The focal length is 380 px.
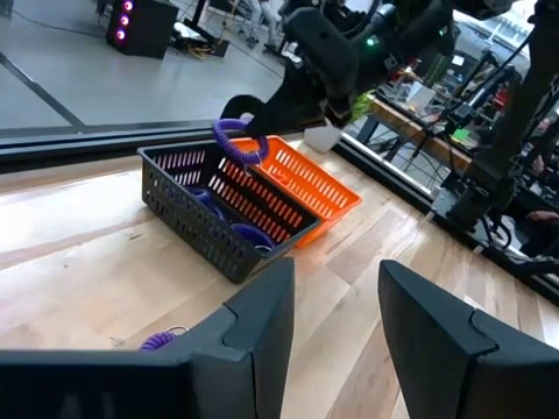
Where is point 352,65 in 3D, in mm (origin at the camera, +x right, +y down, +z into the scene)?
(55, -108, 281)

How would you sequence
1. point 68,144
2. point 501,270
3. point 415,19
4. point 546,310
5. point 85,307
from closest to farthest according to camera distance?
point 85,307 < point 415,19 < point 68,144 < point 546,310 < point 501,270

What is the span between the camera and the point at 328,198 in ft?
1.621

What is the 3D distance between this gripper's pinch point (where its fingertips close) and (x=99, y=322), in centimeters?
20.8

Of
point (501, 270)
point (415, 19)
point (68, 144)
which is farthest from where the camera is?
point (501, 270)

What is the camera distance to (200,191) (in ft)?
1.373

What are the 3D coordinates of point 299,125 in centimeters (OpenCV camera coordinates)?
(2.0, -7.9, 35.3)

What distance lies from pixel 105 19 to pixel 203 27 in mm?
997

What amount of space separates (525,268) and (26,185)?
2.457 feet

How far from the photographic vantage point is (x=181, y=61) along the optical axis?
367.1 centimetres

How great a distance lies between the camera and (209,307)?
30.4cm

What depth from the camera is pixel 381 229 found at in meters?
0.572

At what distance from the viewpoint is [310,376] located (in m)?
0.289

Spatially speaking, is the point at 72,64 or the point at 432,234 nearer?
the point at 432,234

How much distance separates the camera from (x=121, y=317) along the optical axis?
0.869 ft

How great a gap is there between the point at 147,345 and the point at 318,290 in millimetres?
182

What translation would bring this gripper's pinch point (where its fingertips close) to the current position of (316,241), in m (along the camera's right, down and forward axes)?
(0.026, 0.019, 0.353)

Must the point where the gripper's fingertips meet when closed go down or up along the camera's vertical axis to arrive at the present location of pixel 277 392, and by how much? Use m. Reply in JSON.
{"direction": "down", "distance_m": 0.019}

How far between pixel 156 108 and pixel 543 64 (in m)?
2.397

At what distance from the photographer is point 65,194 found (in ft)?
1.112

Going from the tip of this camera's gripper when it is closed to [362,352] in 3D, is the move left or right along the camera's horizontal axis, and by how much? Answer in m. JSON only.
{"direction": "right", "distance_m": 0.057}

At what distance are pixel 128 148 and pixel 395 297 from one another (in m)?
0.402

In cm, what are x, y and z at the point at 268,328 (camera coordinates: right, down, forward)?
(-0.2, 2.1, 6.6)

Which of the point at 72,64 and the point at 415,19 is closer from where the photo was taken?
the point at 415,19

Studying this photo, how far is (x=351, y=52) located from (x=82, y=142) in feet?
0.906

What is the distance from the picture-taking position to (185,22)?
4001 mm

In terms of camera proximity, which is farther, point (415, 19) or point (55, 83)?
point (55, 83)
